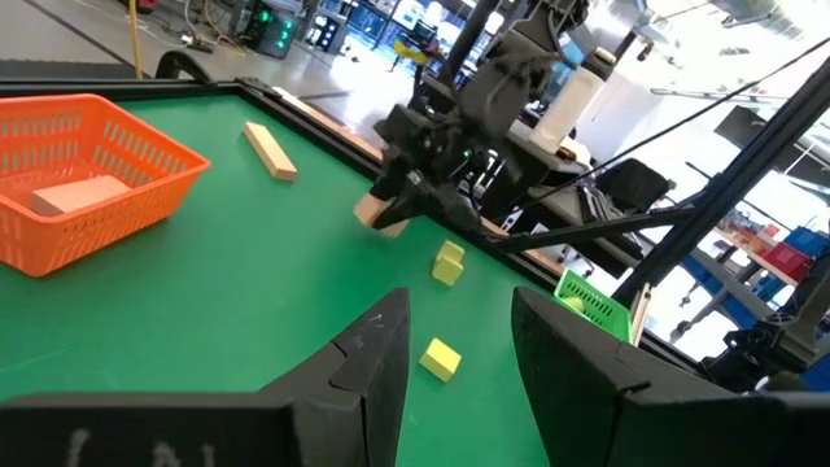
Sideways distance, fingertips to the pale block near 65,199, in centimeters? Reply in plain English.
The left-right offset of the pale block near 65,199 with respect to the end effector is 25.8cm left.

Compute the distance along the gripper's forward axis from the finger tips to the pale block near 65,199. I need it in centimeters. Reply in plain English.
Moving straight along its axis, the tool tip reaches the level of the pale block near 65,199 after 18.5cm.

